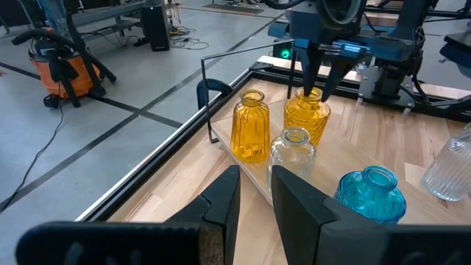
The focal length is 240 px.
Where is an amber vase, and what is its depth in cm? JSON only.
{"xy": [251, 118], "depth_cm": 35.3}
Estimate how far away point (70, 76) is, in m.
2.083
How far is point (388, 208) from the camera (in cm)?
22.1
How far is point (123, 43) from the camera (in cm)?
356.1
